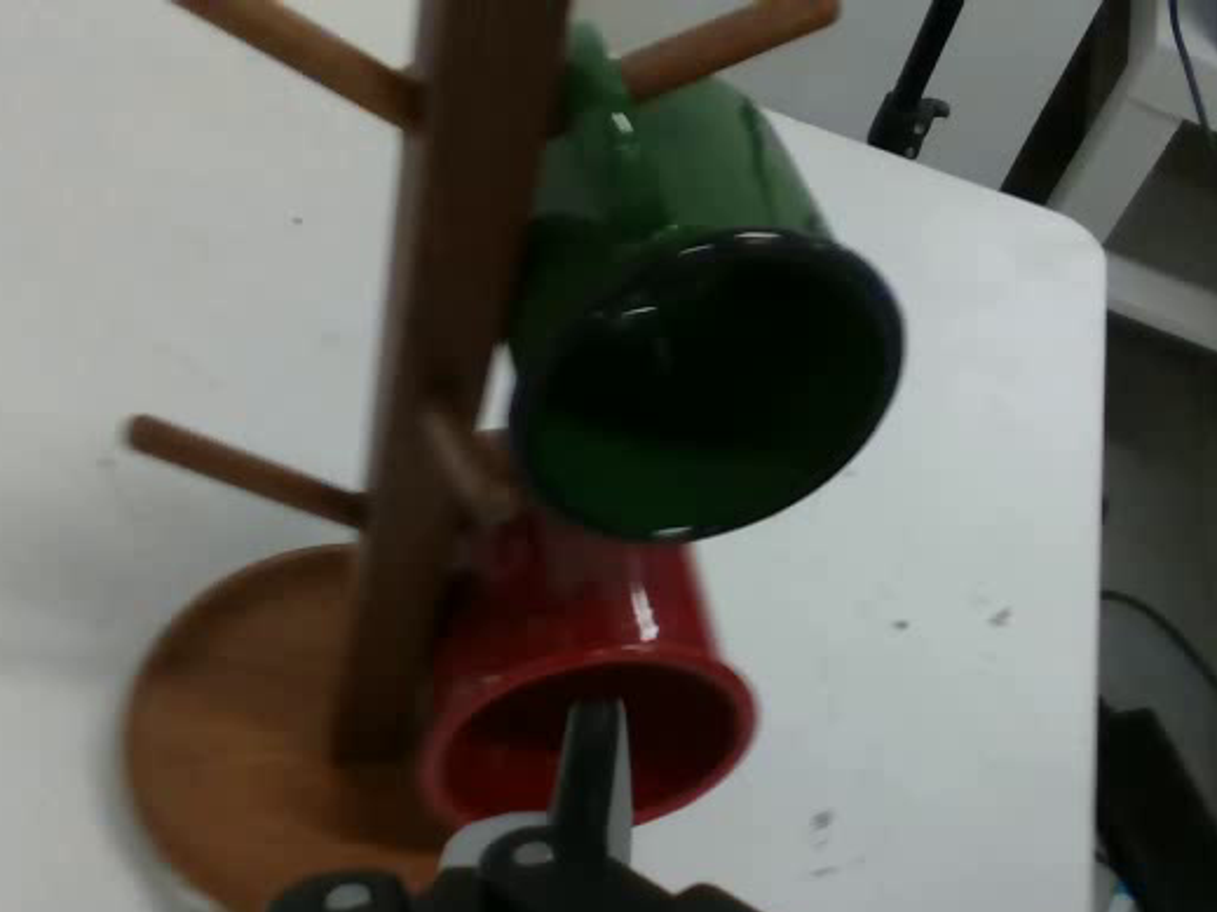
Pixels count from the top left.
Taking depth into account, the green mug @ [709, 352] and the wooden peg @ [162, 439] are 0.136 m apart.
